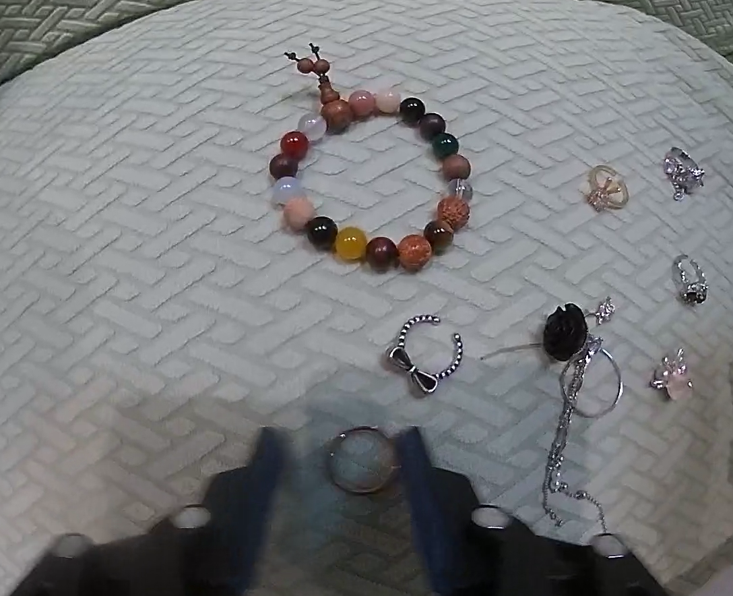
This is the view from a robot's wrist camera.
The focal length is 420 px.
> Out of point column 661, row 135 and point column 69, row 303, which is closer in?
point column 69, row 303
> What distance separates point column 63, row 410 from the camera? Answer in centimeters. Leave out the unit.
11.5
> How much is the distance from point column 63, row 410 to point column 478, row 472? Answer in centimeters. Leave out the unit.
14.6
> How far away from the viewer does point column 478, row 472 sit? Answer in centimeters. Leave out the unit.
12.3
